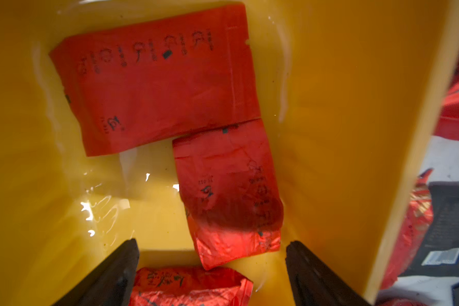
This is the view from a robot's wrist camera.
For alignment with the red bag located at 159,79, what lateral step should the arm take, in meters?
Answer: Left by 0.027m.
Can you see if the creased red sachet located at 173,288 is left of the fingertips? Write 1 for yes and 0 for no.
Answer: 1
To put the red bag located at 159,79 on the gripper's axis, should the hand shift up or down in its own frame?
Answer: Up.
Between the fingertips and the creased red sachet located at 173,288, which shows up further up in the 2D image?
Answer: The fingertips.
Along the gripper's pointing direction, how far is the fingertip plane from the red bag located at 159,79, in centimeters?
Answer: 2.9cm.
